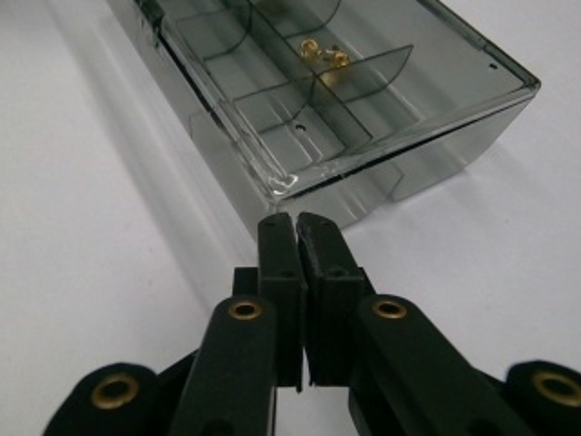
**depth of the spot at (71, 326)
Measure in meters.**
0.129m

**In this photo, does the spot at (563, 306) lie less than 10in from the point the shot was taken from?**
yes

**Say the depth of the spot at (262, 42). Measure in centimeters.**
20.3cm

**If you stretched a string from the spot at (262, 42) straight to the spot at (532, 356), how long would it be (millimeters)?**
183mm

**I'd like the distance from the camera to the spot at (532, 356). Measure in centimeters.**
15.2cm

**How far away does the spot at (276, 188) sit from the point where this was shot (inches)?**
4.4in

